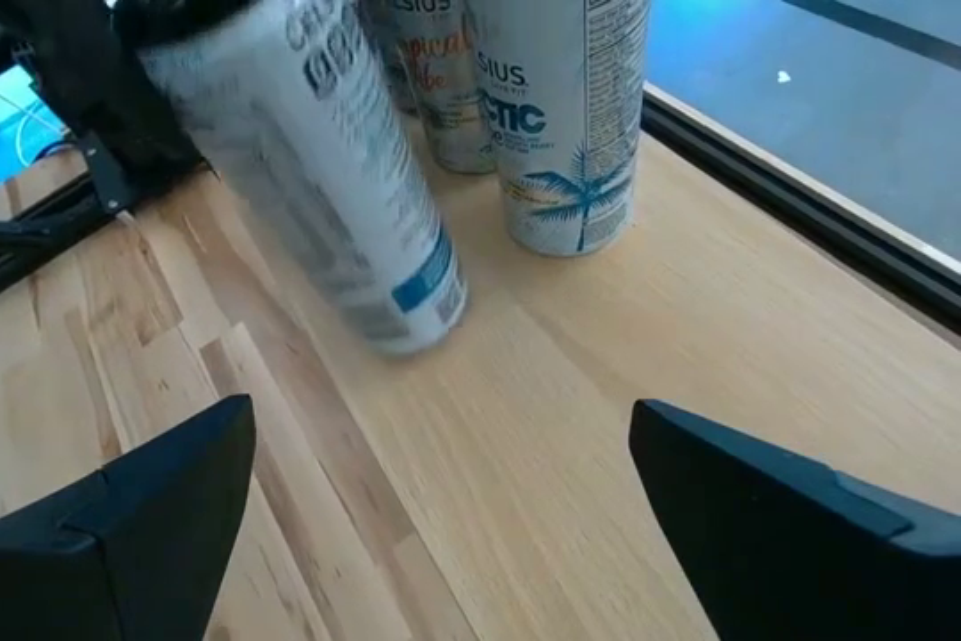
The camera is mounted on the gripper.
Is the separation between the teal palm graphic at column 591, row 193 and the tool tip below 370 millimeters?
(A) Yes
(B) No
A
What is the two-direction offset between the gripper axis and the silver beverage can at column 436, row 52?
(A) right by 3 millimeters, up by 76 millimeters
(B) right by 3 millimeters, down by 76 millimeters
A
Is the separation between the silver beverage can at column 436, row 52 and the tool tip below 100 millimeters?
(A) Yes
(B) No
B
